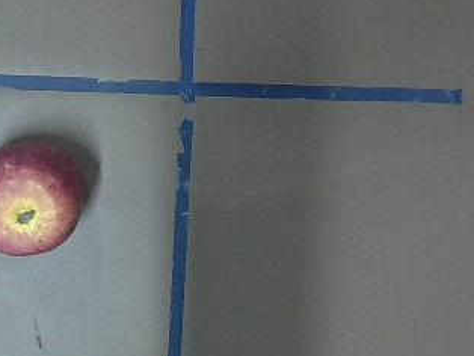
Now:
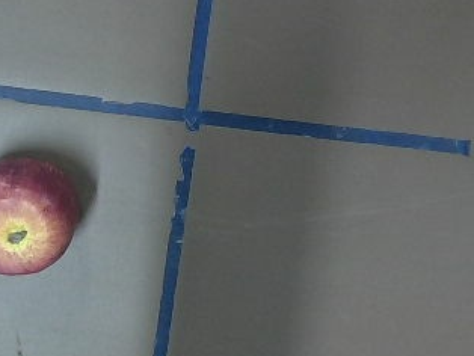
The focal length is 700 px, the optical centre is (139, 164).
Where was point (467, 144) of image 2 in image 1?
[458, 93]
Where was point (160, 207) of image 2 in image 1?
[164, 181]
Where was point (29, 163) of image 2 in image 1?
[32, 146]
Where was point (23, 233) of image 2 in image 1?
[31, 212]
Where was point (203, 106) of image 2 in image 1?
[196, 78]
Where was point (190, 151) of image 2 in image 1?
[189, 123]
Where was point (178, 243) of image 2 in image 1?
[185, 215]
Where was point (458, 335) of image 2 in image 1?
[468, 284]
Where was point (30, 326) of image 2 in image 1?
[47, 310]
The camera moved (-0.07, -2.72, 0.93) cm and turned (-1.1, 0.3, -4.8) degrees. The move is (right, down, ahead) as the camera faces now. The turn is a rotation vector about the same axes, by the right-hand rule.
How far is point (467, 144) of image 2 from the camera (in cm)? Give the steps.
In image 1: (458, 93)
Lens distortion: small
With the camera's turn undone = (458, 93) rotated by (1.1, -0.3, 4.8) degrees = (460, 106)
Parallax in y = 106 - 144 = -38 px
Pixels from centre = 106 - 164 = -58 px
Depth = (focal length * move down - pixels from centre * move ahead) / parallax = (700 * (-2.72) - (-58) * 0.93) / (-38) = (-1904 - (-53.94)) / (-38) = -1850.06 / (-38) = 48.7 cm
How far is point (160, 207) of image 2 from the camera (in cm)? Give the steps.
In image 1: (164, 181)
Lens distortion: small
With the camera's turn undone = (164, 181) rotated by (1.1, -0.3, 4.8) degrees = (159, 169)
Parallax in y = 169 - 207 = -38 px
Pixels from centre = 169 - 164 = 5 px
Depth = (focal length * move down - pixels from centre * move ahead) / parallax = (700 * (-2.72) - 5 * 0.93) / (-38) = (-1904 - 4.65) / (-38) = -1908.65 / (-38) = 50.2 cm
